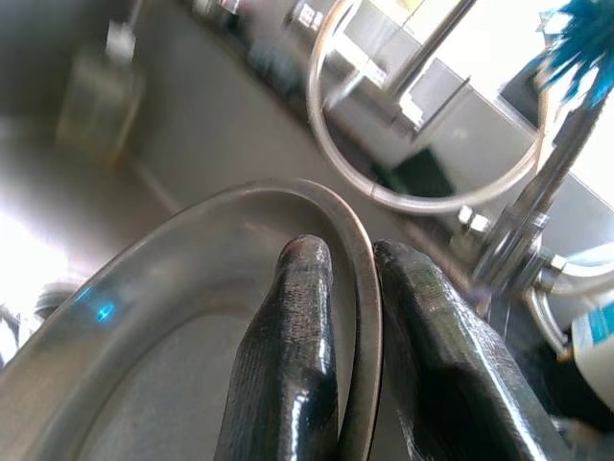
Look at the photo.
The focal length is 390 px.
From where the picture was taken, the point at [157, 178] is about 52.2 centimeters away.
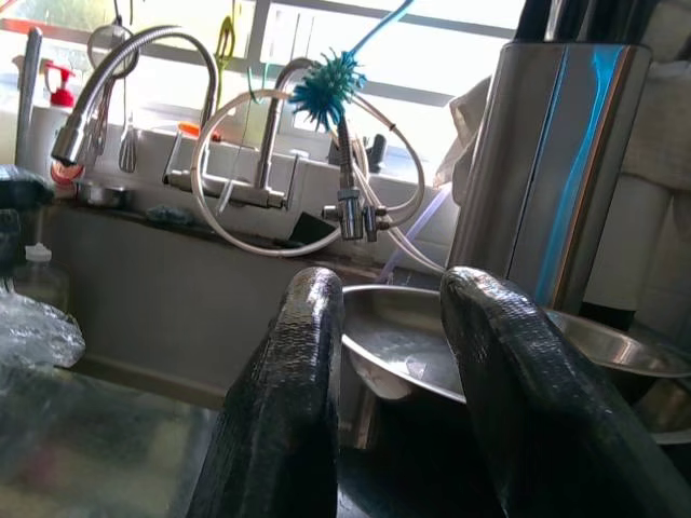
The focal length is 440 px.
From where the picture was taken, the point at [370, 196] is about 56.1 centimeters away.
